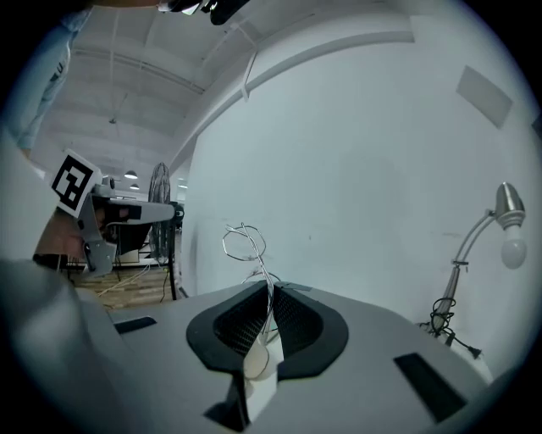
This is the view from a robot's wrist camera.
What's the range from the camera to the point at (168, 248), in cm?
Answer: 83.8 cm
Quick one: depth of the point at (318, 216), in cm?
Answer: 43.4 cm
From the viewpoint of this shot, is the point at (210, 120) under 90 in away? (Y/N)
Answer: Y
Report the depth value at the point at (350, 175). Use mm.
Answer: 374 mm
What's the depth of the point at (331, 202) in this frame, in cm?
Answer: 40.9 cm
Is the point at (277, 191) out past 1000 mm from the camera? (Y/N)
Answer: N
